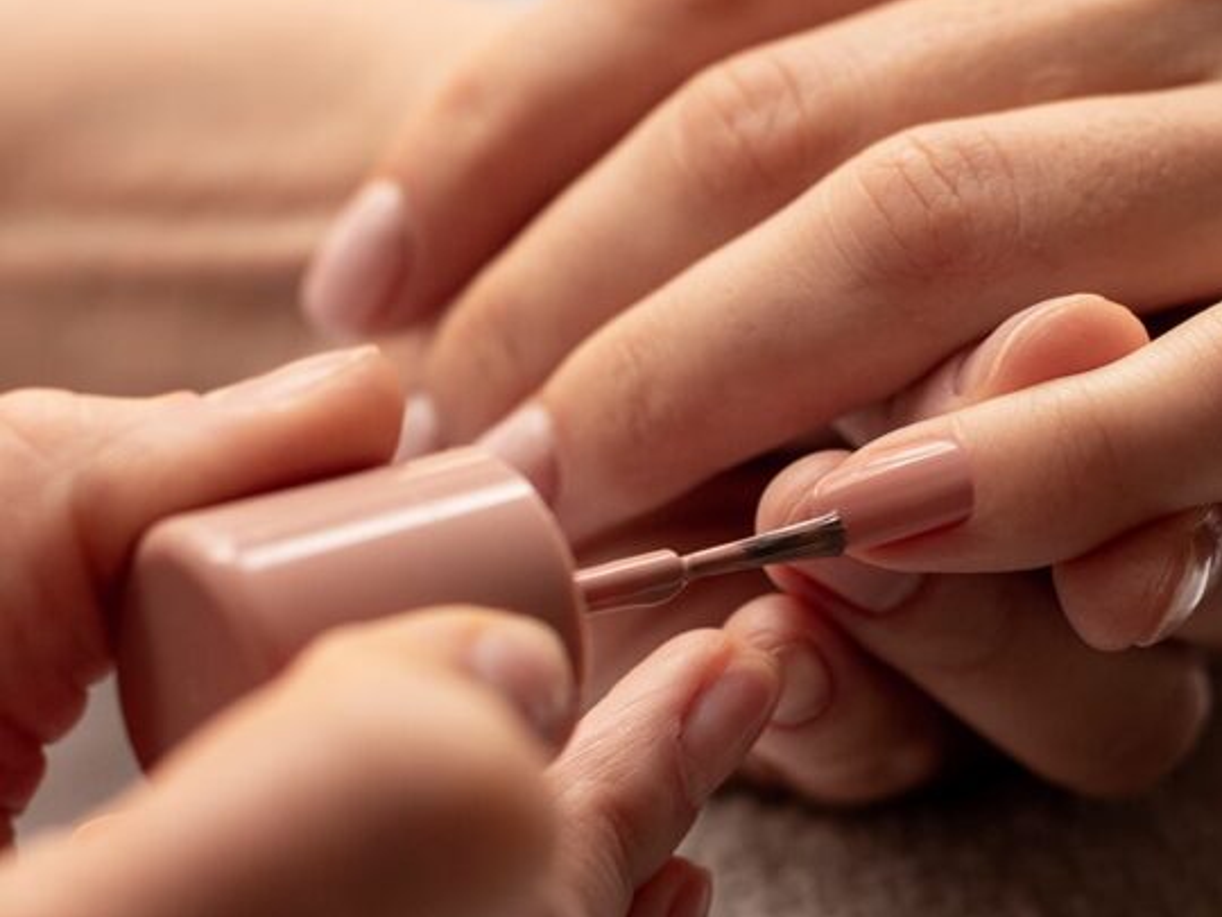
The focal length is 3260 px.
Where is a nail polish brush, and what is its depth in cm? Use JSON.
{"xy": [374, 571], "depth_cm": 23.6}
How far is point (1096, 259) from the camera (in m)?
0.304
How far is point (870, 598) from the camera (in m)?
0.310
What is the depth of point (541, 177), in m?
0.354
